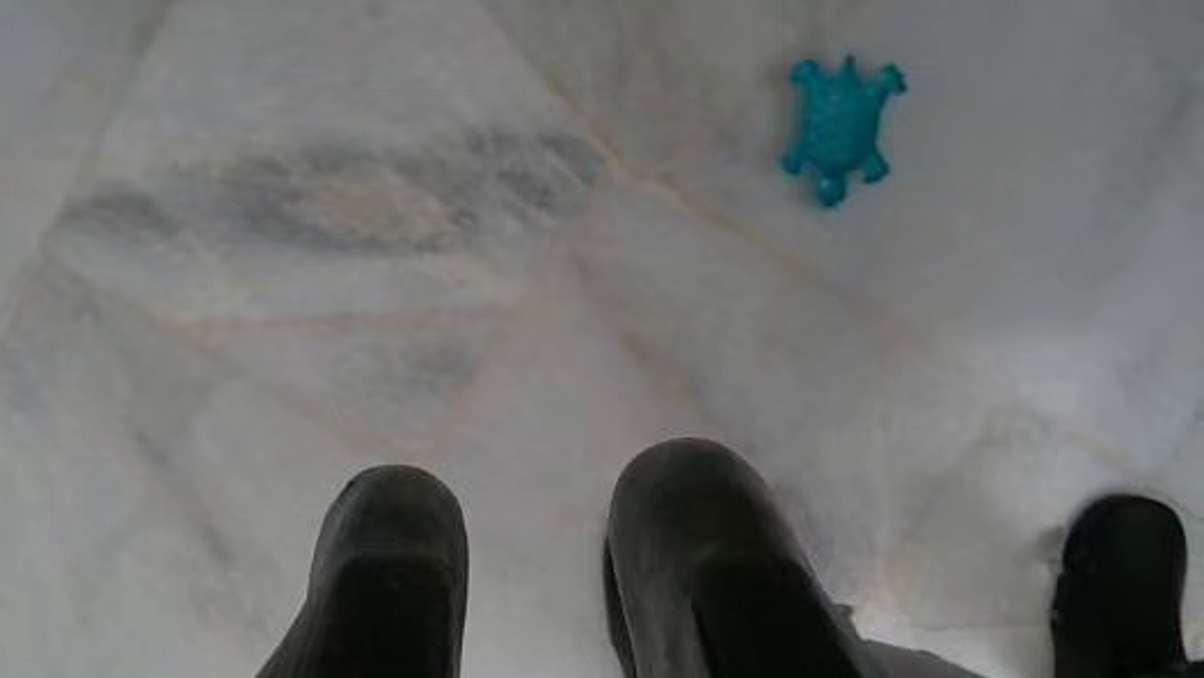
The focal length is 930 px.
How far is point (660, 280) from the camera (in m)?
0.615
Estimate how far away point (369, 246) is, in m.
0.634
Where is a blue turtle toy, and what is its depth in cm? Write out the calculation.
Pixel: (838, 122)
Edges: (837, 203), (850, 55)
Apparent span = √((850 - 837)² + (203 - 55)²) = 149 px
Real span ≈ 9.1 cm
Depth = focal length · real span / apparent span = 930 · 9.1 / 149 = 56.8 cm
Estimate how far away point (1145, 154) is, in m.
0.581
